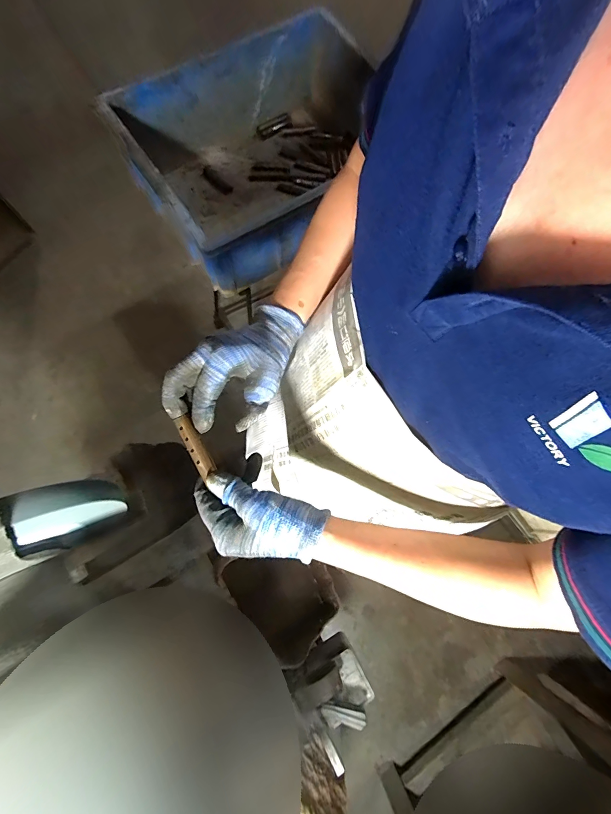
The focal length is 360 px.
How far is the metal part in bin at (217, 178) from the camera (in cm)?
78.1
